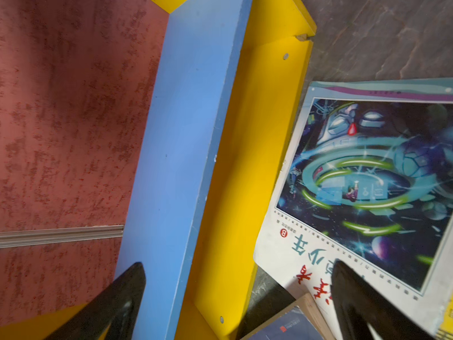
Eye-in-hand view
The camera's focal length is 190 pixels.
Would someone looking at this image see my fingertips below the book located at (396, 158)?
Yes.
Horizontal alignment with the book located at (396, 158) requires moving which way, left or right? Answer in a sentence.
Aligning the TCP with the book located at (396, 158) requires a shift to the right.
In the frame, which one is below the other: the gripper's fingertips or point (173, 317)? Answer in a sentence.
Point (173, 317) appears below the gripper's fingertips in the frame.
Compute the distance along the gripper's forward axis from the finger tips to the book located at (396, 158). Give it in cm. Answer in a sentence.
The forward offset of the book located at (396, 158) from the gripper's fingertips along the approach axis is 11.2 centimeters.
